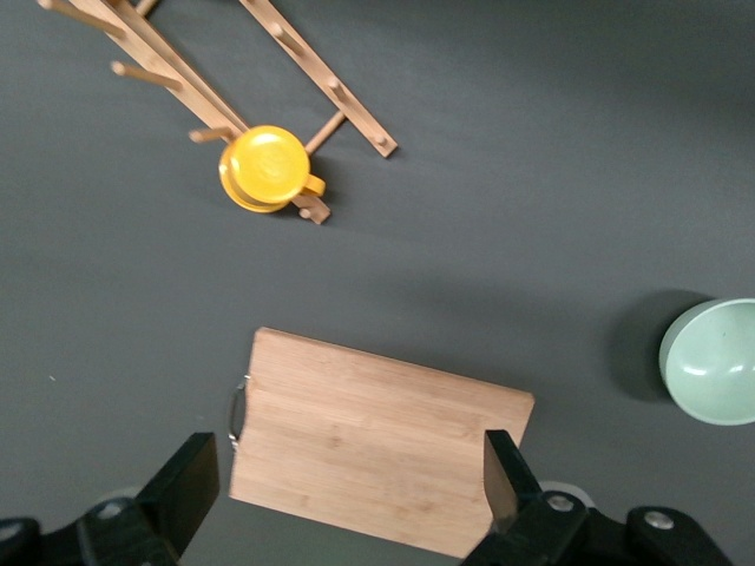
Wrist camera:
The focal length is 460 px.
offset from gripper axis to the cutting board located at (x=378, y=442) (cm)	0.6 to the right, 15.9 down
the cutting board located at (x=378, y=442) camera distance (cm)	55.4
